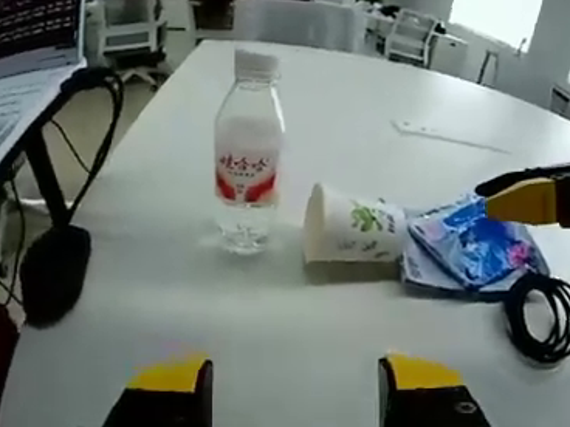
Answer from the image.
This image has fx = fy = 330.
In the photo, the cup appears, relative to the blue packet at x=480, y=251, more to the left.
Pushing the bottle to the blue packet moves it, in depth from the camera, farther
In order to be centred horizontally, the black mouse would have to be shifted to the right.
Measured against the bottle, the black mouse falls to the left in the image.
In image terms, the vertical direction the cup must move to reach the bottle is up.
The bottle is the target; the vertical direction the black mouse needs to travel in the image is up.
